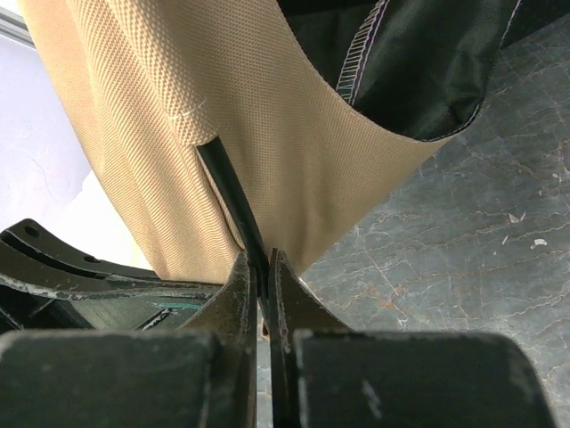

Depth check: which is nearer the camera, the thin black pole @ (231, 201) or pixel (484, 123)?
thin black pole @ (231, 201)
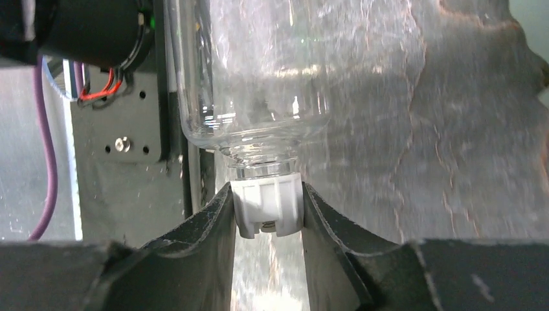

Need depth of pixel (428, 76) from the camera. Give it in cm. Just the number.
14.3
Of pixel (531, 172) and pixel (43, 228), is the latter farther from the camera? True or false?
true
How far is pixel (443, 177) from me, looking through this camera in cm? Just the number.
14.5
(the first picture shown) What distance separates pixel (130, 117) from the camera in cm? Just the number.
12.1
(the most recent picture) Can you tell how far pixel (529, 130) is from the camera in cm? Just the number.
13.0
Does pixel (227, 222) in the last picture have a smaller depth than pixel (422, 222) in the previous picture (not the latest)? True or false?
true
